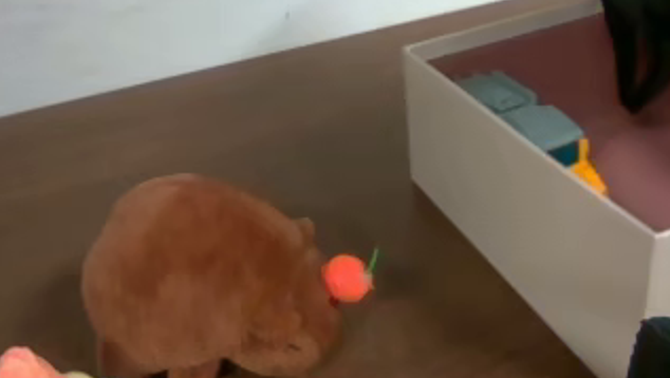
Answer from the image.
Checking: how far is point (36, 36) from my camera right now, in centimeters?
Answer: That's 55.6 centimeters.
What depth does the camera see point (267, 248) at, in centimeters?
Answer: About 29.4 centimeters.
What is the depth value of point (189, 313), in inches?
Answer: 11.4 inches, roughly.
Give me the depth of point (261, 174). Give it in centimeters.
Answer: That's 46.6 centimeters.
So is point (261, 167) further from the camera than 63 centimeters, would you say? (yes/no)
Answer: No.
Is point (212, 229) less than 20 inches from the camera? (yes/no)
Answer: Yes.
